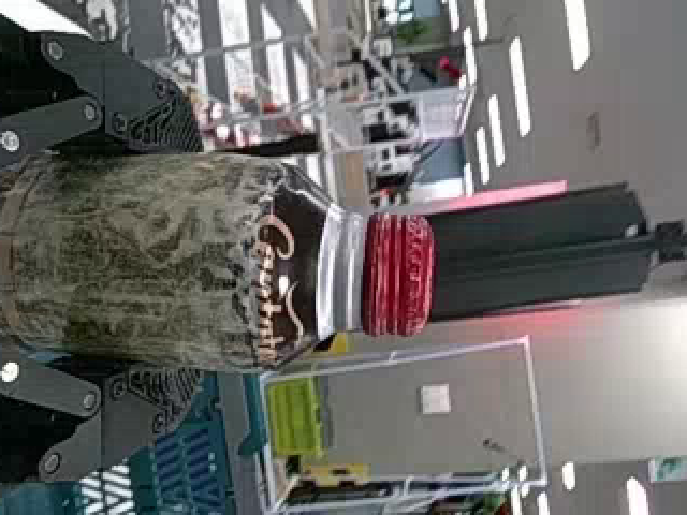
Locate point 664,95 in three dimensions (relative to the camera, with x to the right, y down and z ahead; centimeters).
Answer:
(193.6, -98.0, 266.5)

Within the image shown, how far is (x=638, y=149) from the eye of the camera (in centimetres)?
299.2

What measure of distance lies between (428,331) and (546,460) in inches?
30.93

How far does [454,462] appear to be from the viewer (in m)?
2.131

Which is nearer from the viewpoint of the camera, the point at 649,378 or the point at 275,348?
the point at 275,348

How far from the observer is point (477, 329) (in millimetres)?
2117

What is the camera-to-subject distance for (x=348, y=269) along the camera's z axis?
13.6cm

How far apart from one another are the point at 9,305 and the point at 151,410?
51 millimetres

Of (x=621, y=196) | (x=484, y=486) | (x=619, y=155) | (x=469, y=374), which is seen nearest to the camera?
(x=621, y=196)

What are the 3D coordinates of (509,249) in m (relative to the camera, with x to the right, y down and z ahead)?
(0.487, -0.022, 1.334)

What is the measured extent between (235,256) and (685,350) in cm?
238.8

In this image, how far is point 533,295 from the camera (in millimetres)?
1429

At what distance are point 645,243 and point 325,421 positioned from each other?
1471mm

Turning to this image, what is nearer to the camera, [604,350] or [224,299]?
[224,299]

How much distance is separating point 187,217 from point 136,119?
0.040 meters

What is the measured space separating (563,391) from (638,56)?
7.660 feet

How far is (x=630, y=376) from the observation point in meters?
1.966

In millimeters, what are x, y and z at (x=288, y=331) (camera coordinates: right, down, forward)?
(-15, 20, 127)

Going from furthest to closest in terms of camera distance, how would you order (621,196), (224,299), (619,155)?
1. (619,155)
2. (621,196)
3. (224,299)

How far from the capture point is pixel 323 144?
5.959ft

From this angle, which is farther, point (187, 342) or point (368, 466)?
point (368, 466)

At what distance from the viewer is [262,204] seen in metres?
0.123

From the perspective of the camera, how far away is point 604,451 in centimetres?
199.4
